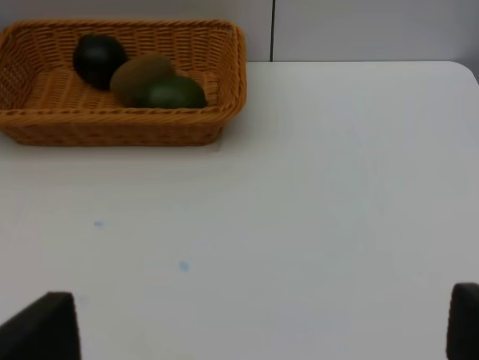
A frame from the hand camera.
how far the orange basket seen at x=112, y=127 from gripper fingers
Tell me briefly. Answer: Close to 42.9 centimetres.
